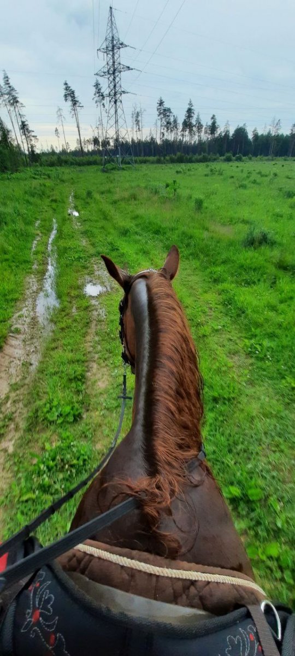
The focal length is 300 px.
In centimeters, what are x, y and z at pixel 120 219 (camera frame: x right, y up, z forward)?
(-98, 394, 1081)

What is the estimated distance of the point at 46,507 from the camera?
2547 millimetres

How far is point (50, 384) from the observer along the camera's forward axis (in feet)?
12.4

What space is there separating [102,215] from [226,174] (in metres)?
20.3

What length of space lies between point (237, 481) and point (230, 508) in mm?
257

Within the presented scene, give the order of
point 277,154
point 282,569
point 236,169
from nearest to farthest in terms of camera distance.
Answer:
point 282,569, point 236,169, point 277,154

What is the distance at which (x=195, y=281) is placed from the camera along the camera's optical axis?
634 cm

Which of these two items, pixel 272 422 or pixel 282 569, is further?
pixel 272 422

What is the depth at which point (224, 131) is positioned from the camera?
73438mm

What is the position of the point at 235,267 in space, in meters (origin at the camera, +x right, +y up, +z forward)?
(1.98, 1.36, 6.68)

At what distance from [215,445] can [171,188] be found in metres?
14.8

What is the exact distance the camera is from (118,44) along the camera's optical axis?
26.5 meters

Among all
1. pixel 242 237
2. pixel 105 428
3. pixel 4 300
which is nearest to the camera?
pixel 105 428

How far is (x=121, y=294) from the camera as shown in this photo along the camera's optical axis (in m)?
5.96

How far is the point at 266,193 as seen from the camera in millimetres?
15656

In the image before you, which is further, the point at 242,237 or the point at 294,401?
the point at 242,237

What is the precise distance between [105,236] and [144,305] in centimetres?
787

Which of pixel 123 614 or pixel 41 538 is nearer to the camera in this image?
pixel 123 614

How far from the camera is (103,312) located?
17.6 ft

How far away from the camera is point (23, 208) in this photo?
1260 cm

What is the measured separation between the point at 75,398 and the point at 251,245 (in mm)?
6193

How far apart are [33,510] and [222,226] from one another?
917 cm

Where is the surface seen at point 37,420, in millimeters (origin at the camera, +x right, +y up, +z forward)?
(-1238, -1035, 3348)
